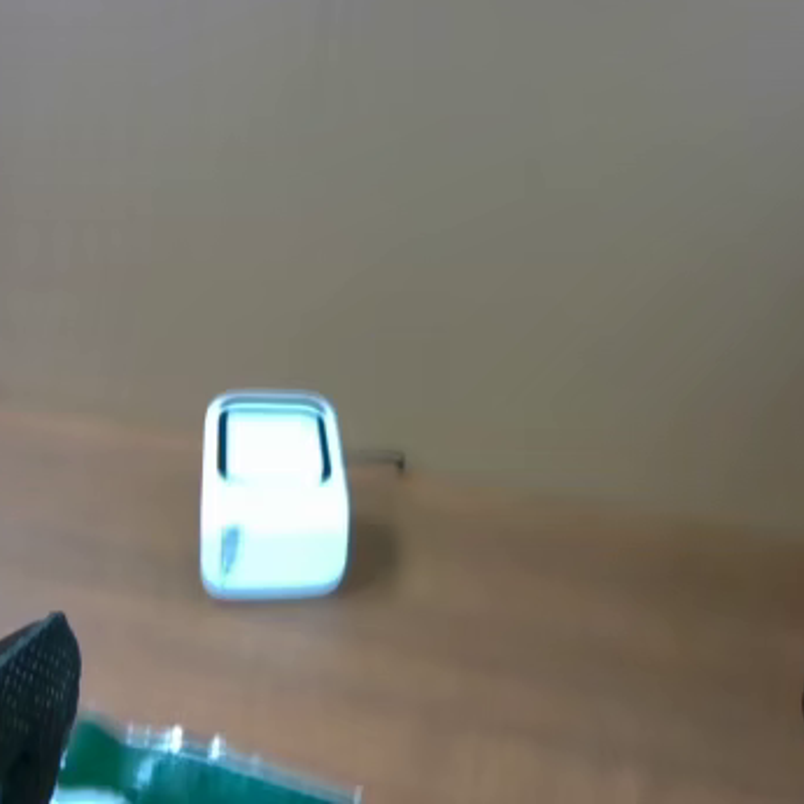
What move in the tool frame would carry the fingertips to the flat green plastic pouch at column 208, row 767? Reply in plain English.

Using the gripper's own axes, the move from the fingertips to the flat green plastic pouch at column 208, row 767 is 10.5 cm left, 22.4 cm down and 16.1 cm forward.

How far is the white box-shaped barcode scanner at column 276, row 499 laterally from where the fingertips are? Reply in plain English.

Lining my fingers up with the white box-shaped barcode scanner at column 276, row 499 takes a sideways move of 10.3 cm left.

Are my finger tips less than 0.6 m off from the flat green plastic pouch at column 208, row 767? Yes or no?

Yes.

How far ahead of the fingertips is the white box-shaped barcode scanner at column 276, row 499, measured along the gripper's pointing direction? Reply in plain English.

The approach depth from the fingertips to the white box-shaped barcode scanner at column 276, row 499 is about 31.4 cm.

